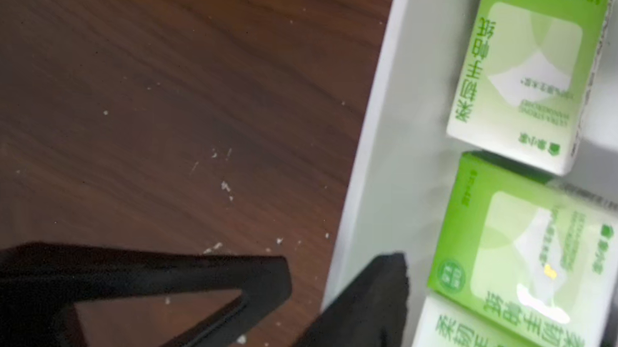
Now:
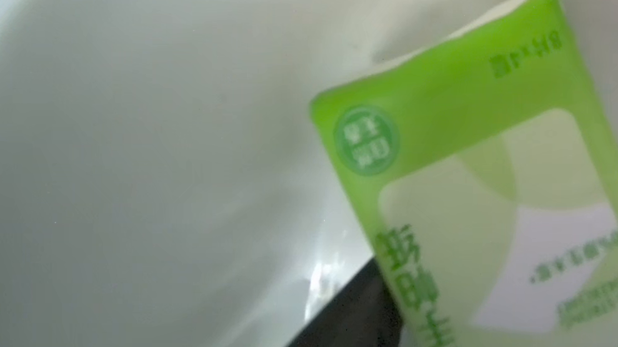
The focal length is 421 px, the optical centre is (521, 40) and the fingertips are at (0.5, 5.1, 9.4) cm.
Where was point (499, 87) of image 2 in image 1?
[565, 0]
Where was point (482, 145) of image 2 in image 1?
[542, 16]
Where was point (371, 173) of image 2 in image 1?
out of view
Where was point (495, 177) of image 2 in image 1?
[538, 31]
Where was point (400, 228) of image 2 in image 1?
[492, 22]
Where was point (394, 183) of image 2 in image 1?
[502, 3]
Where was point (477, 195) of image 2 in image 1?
[527, 32]
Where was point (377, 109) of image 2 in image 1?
out of view
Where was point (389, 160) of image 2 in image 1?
out of view
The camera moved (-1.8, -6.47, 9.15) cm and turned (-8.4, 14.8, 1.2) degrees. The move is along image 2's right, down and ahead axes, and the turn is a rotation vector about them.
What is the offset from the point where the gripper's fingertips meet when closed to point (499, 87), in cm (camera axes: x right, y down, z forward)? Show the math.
Match in image 1: (565, 0)
Lens distortion: small, but non-square pixels can throw off triangulation
Depth: about 8.0 cm
Right of the camera = (x - centre x) * depth / focal length = (499 - 521) * 8.0 / 421 = -0.4 cm
Down from the camera = (y - centre y) * depth / focal length = (87 - 40) * 8.0 / 421 = 0.9 cm
Offset = (right, down, depth) - fingertips = (-0.4, 0.9, 8.0) - (0.5, 5.1, 9.4) = (-0.9, -4.2, -1.4) cm
Between the fingers? no
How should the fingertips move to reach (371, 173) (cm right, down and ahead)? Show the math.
Match in image 1: out of view, so can't triangulate
Depth: about 7.8 cm
Right of the camera: about -2.8 cm
Down from the camera: about 2.3 cm
Offset = (right, down, depth) - fingertips = (-2.8, 2.3, 7.8) - (0.5, 5.1, 9.4) = (-3.3, -2.8, -1.6) cm
Between the fingers? no
